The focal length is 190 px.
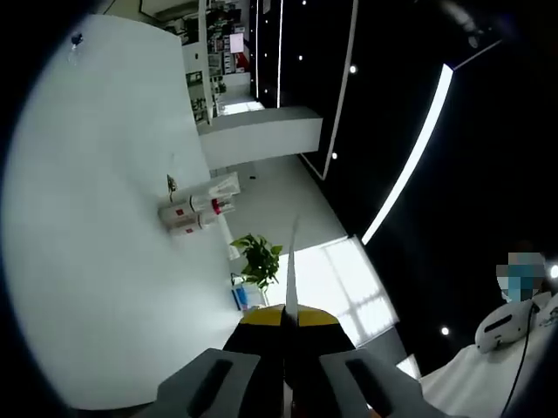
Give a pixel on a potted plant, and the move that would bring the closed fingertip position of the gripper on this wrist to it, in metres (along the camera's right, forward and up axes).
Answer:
(261, 258), offset (-0.172, 1.081, -0.204)

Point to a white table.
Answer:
[105,261]

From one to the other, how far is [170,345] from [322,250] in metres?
2.86

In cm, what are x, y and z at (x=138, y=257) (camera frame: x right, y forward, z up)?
(-22.3, 20.5, -5.6)

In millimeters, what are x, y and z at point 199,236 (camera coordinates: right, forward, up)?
(-314, 603, -58)

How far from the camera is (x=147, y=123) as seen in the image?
277 millimetres

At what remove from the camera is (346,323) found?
2.29 metres

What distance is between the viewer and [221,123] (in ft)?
8.35

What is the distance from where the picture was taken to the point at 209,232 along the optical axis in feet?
2.63

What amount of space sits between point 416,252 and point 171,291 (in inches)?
107.91

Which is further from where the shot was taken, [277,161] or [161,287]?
[277,161]

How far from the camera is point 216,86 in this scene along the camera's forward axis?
11.647 ft

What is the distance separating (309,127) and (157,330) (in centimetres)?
326.8

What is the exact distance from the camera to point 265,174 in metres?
3.69

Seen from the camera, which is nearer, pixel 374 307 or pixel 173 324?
pixel 173 324

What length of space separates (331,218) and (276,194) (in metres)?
1.11

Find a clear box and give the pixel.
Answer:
(222, 185)

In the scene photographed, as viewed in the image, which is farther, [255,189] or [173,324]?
[255,189]

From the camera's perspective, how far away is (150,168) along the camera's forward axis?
0.970 feet

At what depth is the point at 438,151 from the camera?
1.42 meters

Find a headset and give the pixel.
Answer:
(503, 324)
